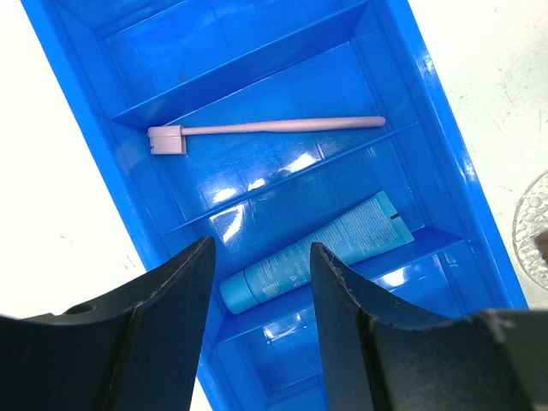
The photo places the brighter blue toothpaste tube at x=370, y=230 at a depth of 0.256 m.
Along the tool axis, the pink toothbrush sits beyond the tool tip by 0.120 m.
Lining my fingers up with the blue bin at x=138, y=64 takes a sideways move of 0.105 m left.
